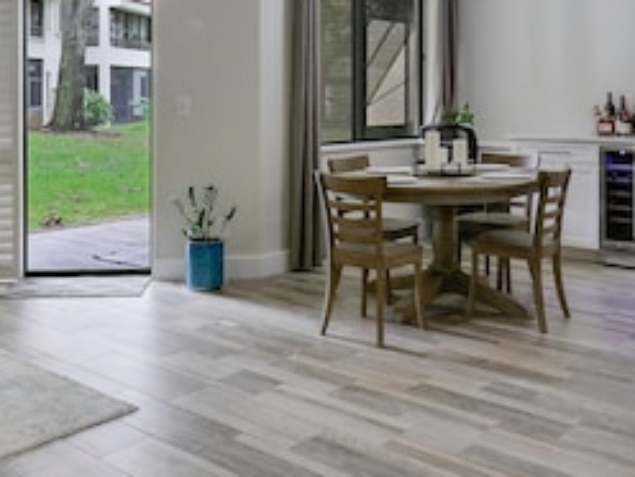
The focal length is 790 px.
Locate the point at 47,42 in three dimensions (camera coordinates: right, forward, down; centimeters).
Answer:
(-218, 610, -159)

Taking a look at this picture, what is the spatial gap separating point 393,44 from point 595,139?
76.3 inches

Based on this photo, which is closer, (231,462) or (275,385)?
(231,462)

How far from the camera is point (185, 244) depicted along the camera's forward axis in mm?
5387

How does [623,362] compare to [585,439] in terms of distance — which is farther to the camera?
[623,362]

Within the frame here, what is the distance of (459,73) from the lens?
705 centimetres

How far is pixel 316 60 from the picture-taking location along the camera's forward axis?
18.2 ft

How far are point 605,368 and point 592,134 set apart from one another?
3057mm

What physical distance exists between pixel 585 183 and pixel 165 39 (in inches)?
132

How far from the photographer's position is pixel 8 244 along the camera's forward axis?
17.2ft

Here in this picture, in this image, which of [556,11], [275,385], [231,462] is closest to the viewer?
[231,462]

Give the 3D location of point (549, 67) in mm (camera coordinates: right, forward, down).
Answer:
(1942, 6549, -1447)

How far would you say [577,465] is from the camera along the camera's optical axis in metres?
2.89

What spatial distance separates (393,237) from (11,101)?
2.66m

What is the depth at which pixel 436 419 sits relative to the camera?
128 inches

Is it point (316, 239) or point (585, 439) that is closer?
point (585, 439)

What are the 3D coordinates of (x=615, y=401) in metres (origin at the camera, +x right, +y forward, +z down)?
(1.23, 3.45, 0.64)

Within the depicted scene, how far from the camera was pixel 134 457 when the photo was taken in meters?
2.88

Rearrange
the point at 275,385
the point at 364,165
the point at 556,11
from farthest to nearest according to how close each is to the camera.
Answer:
the point at 556,11 > the point at 364,165 > the point at 275,385

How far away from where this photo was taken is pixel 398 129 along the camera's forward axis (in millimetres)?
6987

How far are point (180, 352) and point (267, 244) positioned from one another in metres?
1.71

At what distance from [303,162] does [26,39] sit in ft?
6.81

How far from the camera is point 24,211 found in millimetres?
5262
